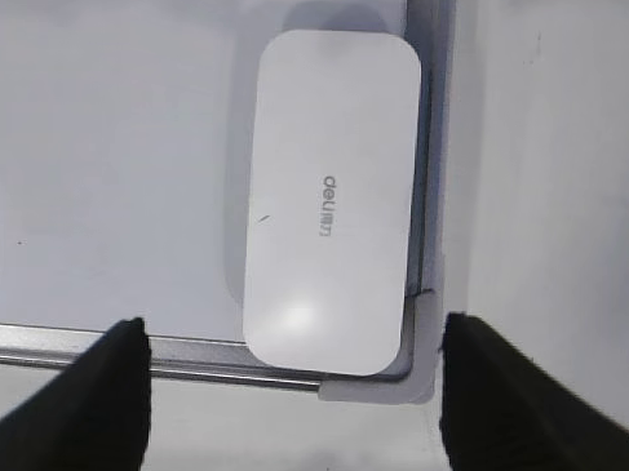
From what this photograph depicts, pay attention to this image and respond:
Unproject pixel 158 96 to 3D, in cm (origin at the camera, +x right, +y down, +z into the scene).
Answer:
(-6.9, -6.1, 27.6)

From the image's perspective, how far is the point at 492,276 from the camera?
27.8cm

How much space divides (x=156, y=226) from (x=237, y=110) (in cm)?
6.3

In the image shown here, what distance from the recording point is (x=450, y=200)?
0.276 m

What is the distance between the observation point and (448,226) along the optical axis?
0.909 ft

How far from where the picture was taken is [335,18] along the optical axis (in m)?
0.266

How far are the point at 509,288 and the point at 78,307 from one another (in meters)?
0.193

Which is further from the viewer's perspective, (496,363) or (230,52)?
(230,52)

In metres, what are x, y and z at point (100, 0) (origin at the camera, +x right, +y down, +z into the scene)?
(-0.094, -0.103, 0.275)

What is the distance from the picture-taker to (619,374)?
10.88 inches

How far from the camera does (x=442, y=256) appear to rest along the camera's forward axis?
27.6cm

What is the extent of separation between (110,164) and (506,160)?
6.82 inches

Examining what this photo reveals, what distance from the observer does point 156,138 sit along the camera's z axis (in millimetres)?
278

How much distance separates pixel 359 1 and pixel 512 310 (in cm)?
14.7

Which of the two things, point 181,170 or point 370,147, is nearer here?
point 370,147

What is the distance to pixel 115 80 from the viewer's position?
0.911 feet

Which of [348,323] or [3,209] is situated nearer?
[348,323]

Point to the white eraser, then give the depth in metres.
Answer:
(331,201), 0.239 metres
